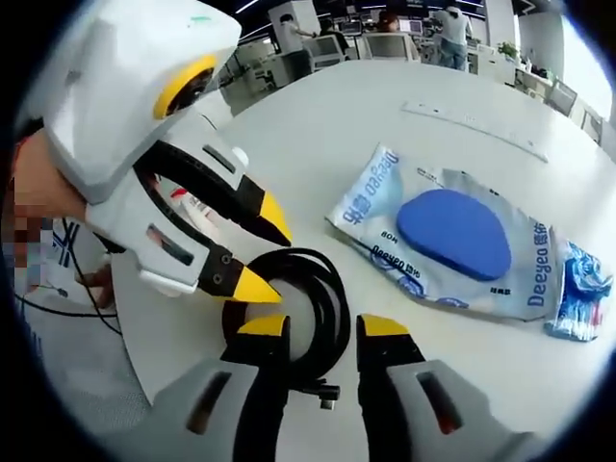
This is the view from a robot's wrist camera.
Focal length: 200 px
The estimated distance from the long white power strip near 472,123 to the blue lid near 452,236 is 261 mm.
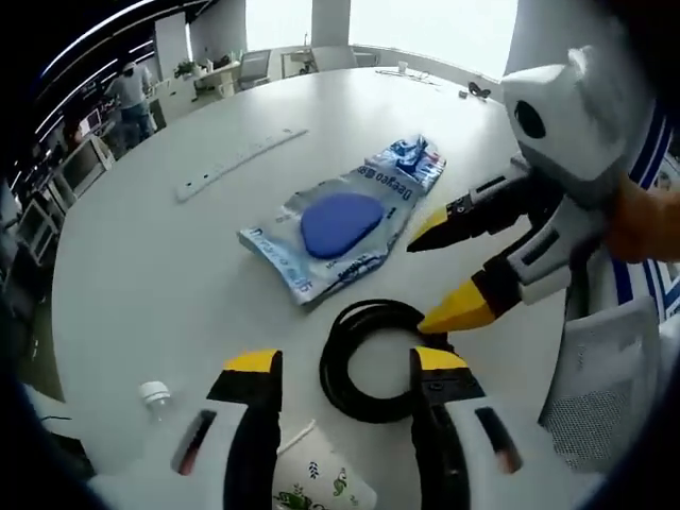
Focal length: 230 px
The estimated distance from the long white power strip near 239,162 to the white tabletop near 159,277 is 243 mm.
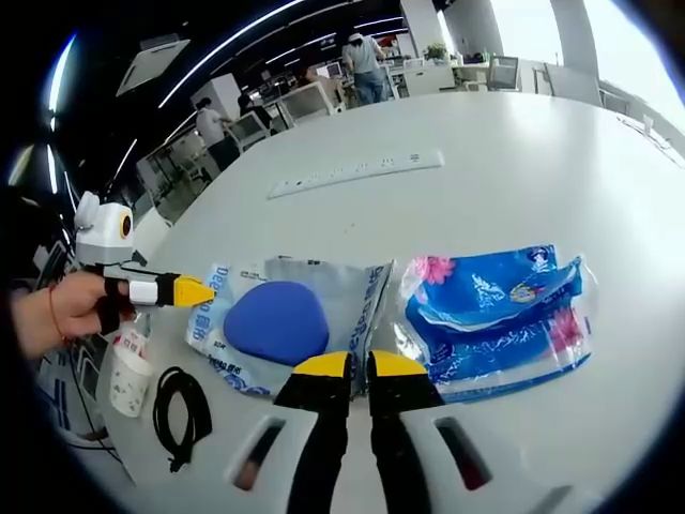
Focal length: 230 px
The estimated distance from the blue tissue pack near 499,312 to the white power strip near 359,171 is 286 mm.
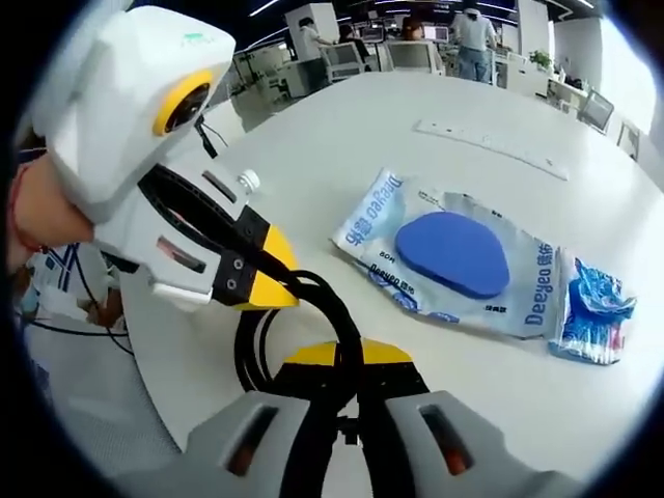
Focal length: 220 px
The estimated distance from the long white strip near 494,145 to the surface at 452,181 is 148 mm.
